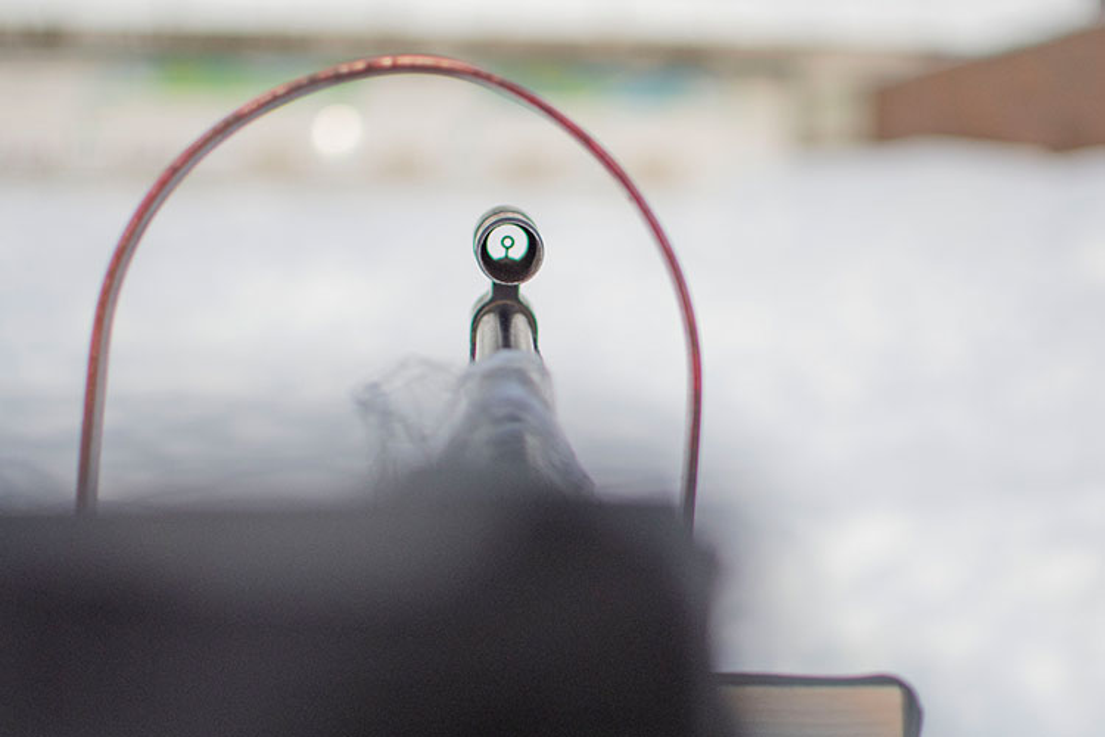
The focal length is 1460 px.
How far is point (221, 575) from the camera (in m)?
0.336
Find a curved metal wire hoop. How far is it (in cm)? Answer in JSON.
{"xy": [302, 90], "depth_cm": 40.2}
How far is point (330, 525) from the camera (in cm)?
33.8
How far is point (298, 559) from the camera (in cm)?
33.7
